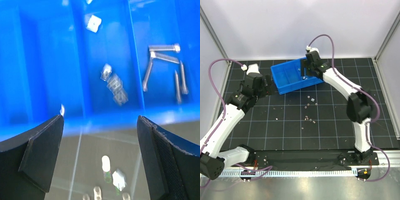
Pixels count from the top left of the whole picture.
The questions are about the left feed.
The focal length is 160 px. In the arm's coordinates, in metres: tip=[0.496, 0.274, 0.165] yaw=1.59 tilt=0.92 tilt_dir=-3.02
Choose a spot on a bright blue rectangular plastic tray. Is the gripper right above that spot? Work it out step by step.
Bright blue rectangular plastic tray: pixel (6, 62)
Where the gripper would land: (105, 116)
Error right in the image: about -0.196 m
Error up in the image: about 0.093 m
Image right, in the arm's axes = (cos(yaw), sin(yaw)) = (cos(1.59), sin(1.59)) = (-0.019, 1.000)
Image up, in the arm's axes = (-sin(yaw), cos(yaw)) = (-1.000, -0.019)
Move = error right * image right + error up * image up = -0.196 * (-0.019, 1.000) + 0.093 * (-1.000, -0.019) = (-0.089, -0.198) m
Target = tip + move = (0.496, 0.274) + (-0.089, -0.198) = (0.407, 0.076) m
Length of the move = sqrt((-0.089)^2 + (-0.198)^2) = 0.217 m
Lined up (within 0.02 m)? 0.217 >= 0.02, so no
